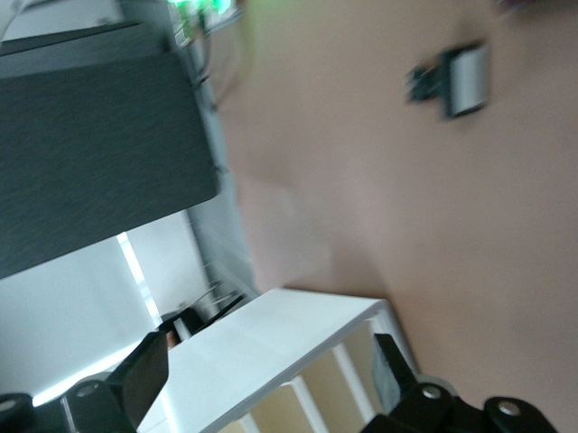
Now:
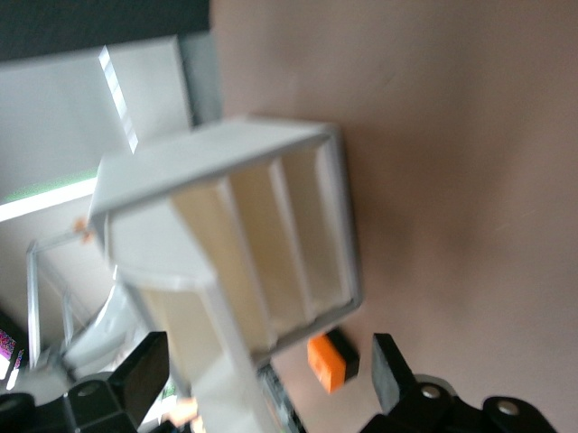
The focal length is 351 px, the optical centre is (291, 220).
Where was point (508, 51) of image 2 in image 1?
[537, 241]
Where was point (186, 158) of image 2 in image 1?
[250, 353]
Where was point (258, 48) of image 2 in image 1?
[288, 230]
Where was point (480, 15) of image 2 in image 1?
[501, 216]
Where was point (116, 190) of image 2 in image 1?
[198, 409]
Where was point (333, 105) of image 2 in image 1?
[375, 277]
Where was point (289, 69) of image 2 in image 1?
[322, 248]
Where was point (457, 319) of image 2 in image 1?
out of view
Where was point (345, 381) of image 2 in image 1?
out of view
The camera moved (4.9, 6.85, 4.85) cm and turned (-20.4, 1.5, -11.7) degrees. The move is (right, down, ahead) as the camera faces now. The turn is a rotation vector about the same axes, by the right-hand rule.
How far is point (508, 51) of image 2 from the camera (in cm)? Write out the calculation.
Same point in image 1: (537, 241)
Lens distortion: small
With the camera's turn undone = (537, 241) rotated by (20.4, -1.5, 11.7) degrees = (531, 165)
Disparity in y = 165 - 51 = 114 px
Pixels from centre = 165 - 220 = -55 px
Depth = (focal length × move down - pixels from centre × move ahead) / disparity = (351 × 6.85 - (-55) × 4.85) / 114 = (2404.35 - (-266.75)) / 114 = 2671.1 / 114 = 23.4 cm
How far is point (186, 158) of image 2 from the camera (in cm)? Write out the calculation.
Same point in image 1: (250, 353)
Lens distortion: small
With the camera's turn undone = (250, 353) rotated by (20.4, -1.5, 11.7) degrees = (231, 212)
Disparity in y = 212 - 158 = 54 px
Pixels from centre = 212 - 220 = -8 px
Depth = (focal length × move down - pixels from centre × move ahead) / disparity = (351 × 6.85 - (-8) × 4.85) / 54 = (2404.35 - (-38.8)) / 54 = 2443.15 / 54 = 45.2 cm
